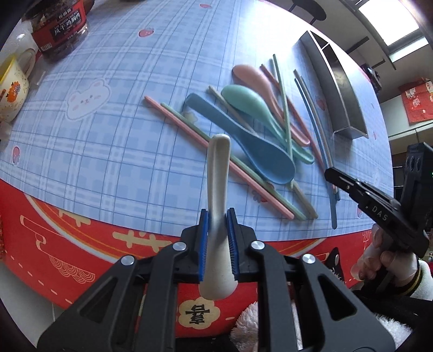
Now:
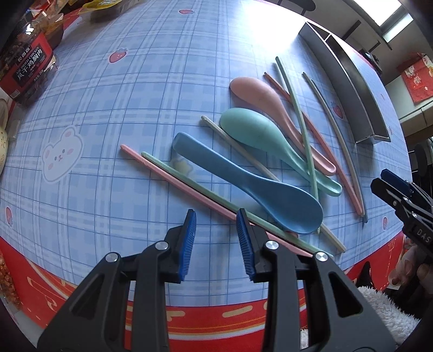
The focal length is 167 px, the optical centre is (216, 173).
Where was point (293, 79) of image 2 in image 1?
[284, 73]
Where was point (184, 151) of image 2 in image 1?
[194, 104]
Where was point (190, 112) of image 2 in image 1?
[200, 82]
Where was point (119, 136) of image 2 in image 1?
[144, 90]
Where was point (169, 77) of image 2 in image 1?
[187, 56]
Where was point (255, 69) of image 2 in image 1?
[255, 61]
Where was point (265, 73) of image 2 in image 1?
[262, 65]
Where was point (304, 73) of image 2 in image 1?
[295, 70]
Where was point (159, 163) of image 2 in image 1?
[173, 111]
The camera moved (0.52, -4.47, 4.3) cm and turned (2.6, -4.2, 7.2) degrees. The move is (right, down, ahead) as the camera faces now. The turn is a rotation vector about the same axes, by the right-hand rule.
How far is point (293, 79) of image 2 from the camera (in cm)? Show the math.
Match in image 1: (284, 73)
Lens distortion: too large to triangulate
Depth ≈ 18.6 cm
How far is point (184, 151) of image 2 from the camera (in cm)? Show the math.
Match in image 1: (194, 104)
Lens distortion: too large to triangulate
Depth ≈ 12.6 cm
